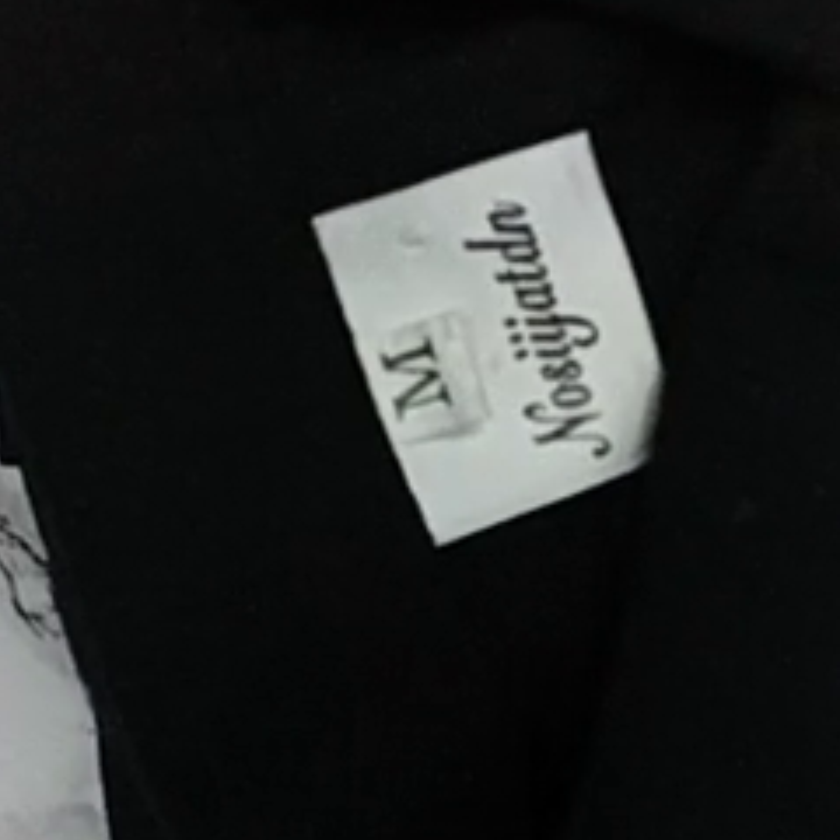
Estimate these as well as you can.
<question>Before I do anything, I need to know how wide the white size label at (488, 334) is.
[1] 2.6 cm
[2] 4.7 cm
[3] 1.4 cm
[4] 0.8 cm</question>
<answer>[1] 2.6 cm</answer>
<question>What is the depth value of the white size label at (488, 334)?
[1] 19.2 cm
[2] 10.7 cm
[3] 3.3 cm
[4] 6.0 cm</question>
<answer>[2] 10.7 cm</answer>
